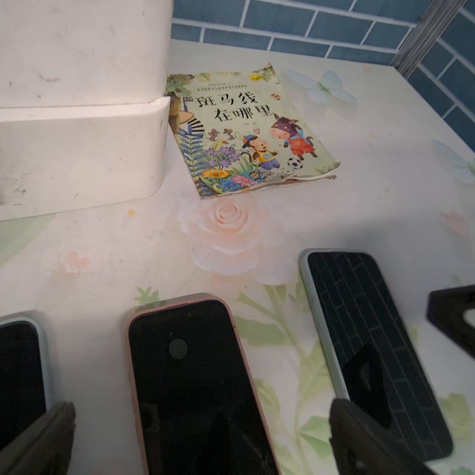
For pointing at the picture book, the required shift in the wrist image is up.
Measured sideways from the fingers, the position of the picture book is 2.1 inches right.
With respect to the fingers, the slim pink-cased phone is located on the left.
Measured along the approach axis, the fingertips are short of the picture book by 10.0 inches.
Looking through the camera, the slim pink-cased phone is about 7.8 inches away.
